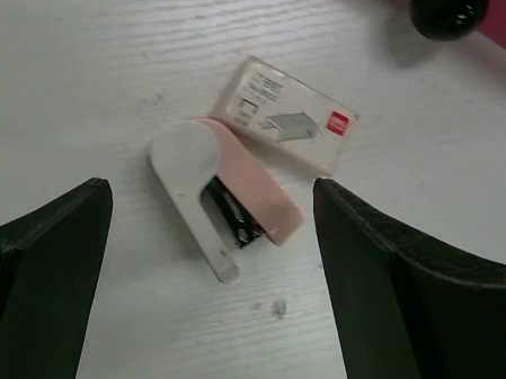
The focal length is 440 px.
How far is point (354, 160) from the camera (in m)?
0.201
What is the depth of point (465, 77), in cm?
21.3
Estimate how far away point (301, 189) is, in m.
0.196
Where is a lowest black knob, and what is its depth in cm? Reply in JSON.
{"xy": [449, 3], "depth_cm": 17.7}
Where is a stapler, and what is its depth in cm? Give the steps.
Position in the image: (198, 158)
Endpoints: (170, 125), (254, 239)
Size in pixels = sqrt((254 - 170)^2 + (239 - 125)^2) = 142 px
Actual size: about 5.5 cm
Depth = focal length * actual size / size in pixels = 440 * 5.5 / 142 = 17.0 cm
